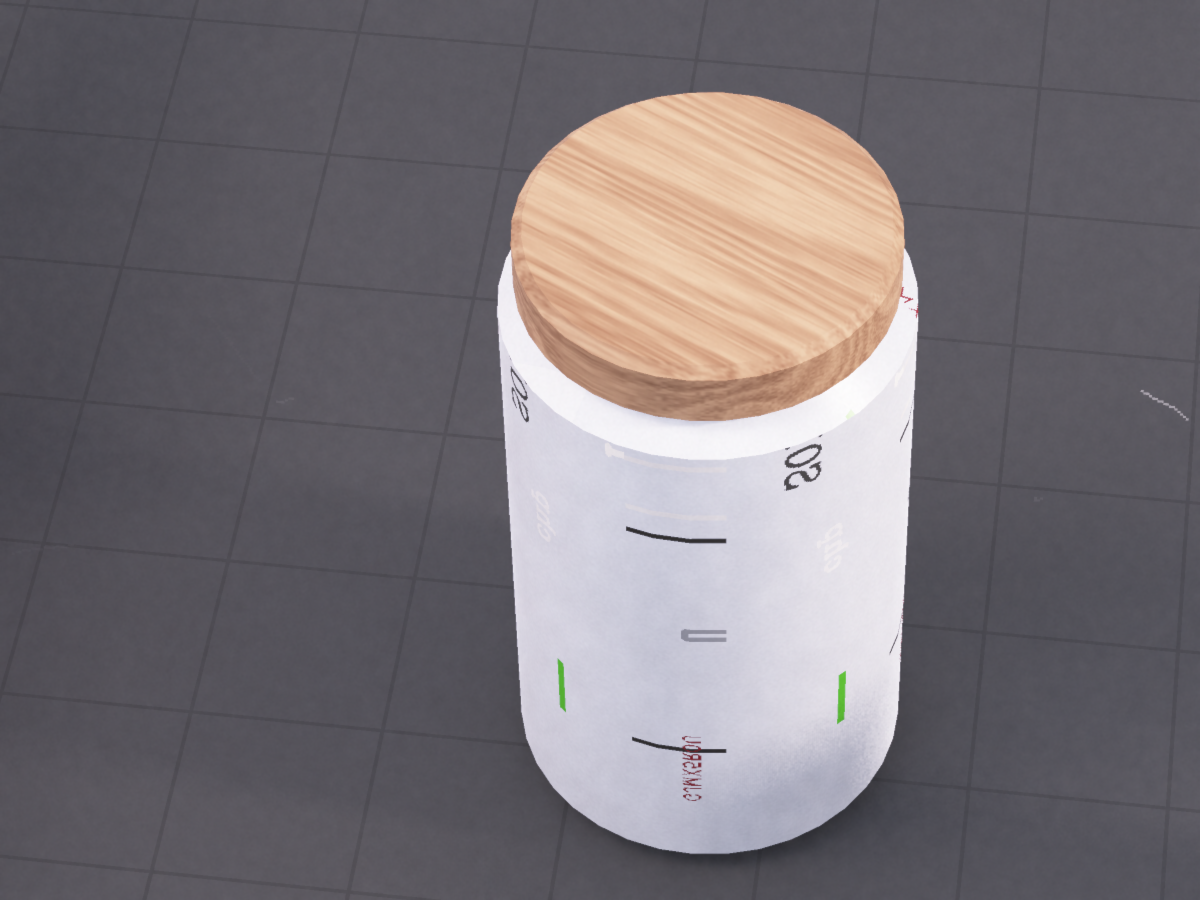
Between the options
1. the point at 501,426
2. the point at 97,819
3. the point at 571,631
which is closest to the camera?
the point at 571,631

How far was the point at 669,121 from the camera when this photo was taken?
80.0cm

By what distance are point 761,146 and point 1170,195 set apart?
0.724ft

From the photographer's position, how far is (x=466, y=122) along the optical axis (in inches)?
39.82

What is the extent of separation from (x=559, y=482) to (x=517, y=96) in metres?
0.24

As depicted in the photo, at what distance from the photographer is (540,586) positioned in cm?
83.0

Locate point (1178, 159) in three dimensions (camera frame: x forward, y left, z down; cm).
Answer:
(99.8, -13.5, -6.8)

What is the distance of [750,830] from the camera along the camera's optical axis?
0.86m

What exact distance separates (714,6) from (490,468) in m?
0.15

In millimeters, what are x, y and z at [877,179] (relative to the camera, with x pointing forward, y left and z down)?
(789, -51, -50)

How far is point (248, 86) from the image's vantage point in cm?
102.1

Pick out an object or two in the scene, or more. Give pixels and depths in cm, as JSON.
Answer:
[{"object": "jar", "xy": [708, 467], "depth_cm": 77.5}]

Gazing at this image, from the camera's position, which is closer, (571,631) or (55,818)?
(571,631)

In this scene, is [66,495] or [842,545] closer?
[842,545]

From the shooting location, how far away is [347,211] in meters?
0.99

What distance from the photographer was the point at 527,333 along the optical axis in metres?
0.79

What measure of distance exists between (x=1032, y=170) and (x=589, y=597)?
22.8 centimetres

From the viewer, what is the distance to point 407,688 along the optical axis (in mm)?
904
